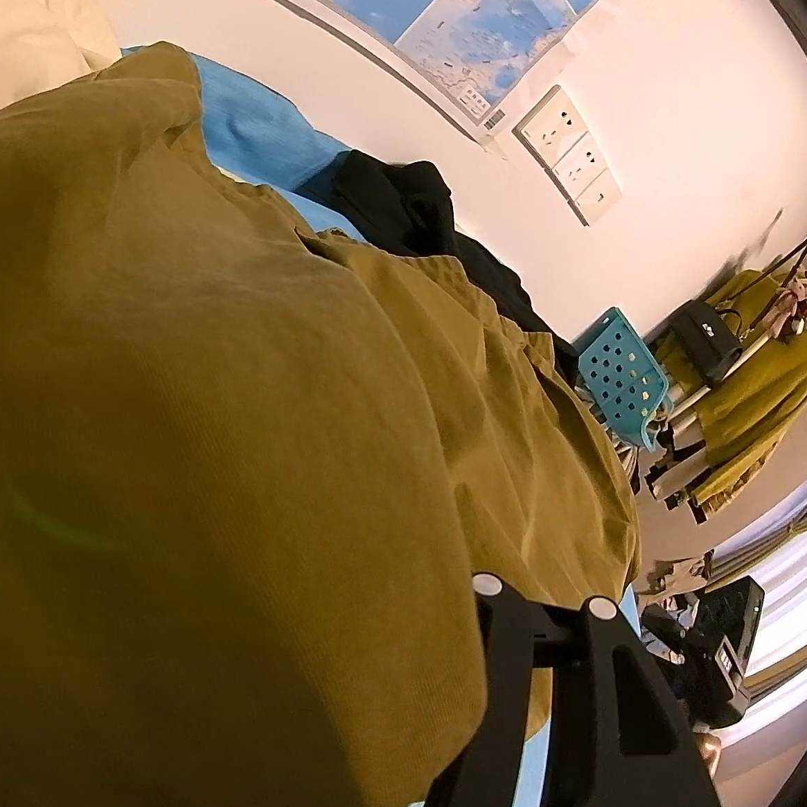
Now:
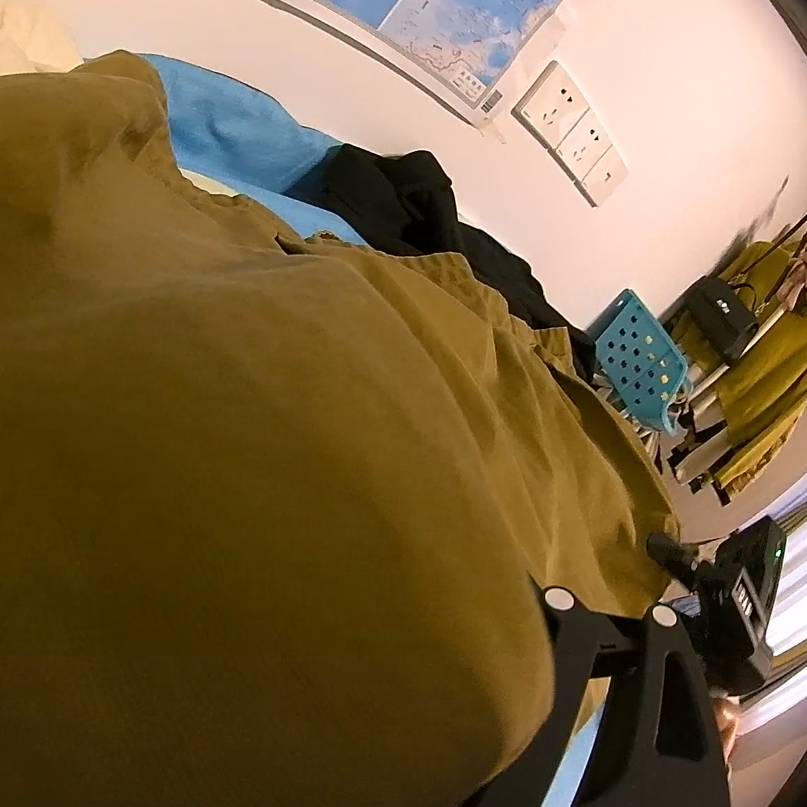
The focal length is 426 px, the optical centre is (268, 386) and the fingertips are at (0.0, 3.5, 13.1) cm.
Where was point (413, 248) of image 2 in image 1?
[414, 252]
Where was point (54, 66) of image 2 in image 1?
[98, 53]
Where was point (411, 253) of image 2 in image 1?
[411, 255]
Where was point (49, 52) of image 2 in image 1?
[93, 39]
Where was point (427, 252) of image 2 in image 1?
[426, 254]
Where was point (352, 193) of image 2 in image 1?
[360, 197]
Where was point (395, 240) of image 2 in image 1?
[398, 243]
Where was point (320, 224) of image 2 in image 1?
[331, 222]
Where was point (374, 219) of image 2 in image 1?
[379, 222]
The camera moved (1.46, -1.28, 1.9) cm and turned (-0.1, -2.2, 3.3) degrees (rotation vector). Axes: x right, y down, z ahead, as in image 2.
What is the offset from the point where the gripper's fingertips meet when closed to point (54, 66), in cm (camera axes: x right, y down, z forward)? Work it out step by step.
In image 1: (98, 53)
Lens distortion: too large to triangulate
Depth: about 16.0 cm
Right of the camera: about -11.7 cm
Down from the camera: about -17.5 cm
Offset = (right, down, depth) - fingertips = (-11.7, -17.5, 16.0) - (0.0, 3.5, 13.1) = (-11.7, -21.0, 2.9) cm
Would the fingertips close on that exact spot? no
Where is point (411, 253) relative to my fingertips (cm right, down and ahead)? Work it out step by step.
In image 1: (411, 255)
Lens distortion: too large to triangulate
Depth: about 30.5 cm
Right of the camera: about 11.0 cm
Down from the camera: about -10.3 cm
Offset = (right, down, depth) - fingertips = (11.0, -10.3, 30.5) - (0.0, 3.5, 13.1) = (11.0, -13.8, 17.4) cm
Would the fingertips close on that exact spot? no
